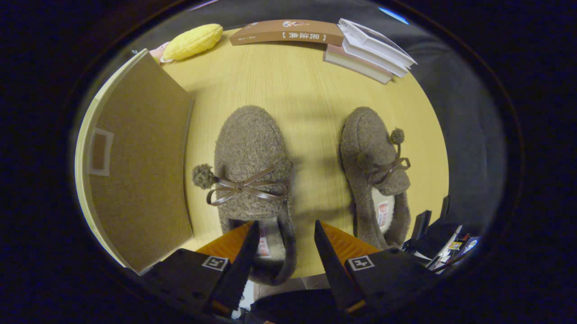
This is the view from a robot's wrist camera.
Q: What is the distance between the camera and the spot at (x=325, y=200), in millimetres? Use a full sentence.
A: The spot at (x=325, y=200) is at a depth of 205 mm.
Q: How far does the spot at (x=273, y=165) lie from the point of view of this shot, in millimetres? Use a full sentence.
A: The estimated depth of the spot at (x=273, y=165) from the camera is 127 mm.
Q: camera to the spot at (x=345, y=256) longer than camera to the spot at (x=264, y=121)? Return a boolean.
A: false
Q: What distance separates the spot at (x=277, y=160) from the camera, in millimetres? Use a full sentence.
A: The distance from the camera to the spot at (x=277, y=160) is 134 mm.
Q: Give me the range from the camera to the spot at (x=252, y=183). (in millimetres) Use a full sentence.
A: Measured from the camera, the spot at (x=252, y=183) is 115 mm away.
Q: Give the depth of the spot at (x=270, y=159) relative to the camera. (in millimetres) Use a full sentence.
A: As far as I can tell, the spot at (x=270, y=159) is 132 mm from the camera.
